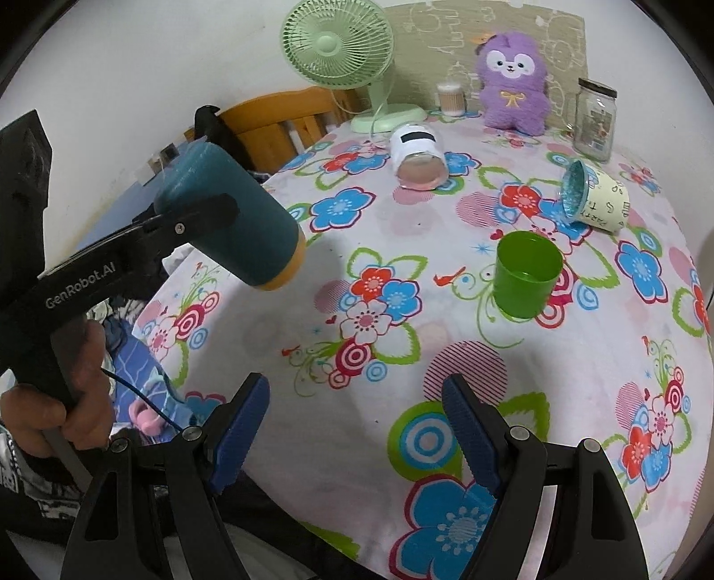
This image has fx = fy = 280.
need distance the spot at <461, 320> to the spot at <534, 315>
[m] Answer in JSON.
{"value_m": 0.061}
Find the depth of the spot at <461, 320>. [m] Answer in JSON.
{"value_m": 0.200}
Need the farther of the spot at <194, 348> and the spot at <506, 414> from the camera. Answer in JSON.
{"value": "spot at <194, 348>"}
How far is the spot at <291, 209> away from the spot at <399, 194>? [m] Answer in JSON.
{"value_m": 0.152}
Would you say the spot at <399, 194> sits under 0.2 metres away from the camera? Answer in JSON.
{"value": false}
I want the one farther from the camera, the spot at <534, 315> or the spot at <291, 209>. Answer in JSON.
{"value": "spot at <291, 209>"}
